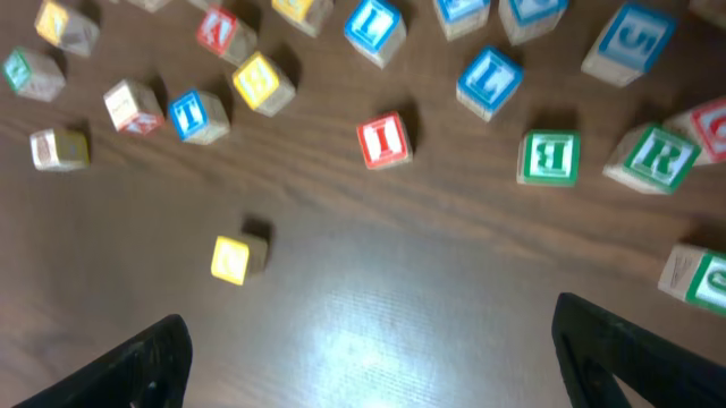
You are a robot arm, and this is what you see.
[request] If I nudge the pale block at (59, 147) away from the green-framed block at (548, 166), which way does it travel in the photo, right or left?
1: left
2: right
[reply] 1
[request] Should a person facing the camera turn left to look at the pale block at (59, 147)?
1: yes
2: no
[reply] 2
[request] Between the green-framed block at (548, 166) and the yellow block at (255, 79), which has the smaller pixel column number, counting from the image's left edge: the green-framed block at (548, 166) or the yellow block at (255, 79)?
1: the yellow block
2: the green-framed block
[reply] 1
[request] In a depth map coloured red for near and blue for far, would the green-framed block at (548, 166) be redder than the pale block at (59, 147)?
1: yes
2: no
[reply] 1
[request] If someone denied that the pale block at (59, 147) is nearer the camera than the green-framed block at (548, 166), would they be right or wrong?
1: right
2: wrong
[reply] 1
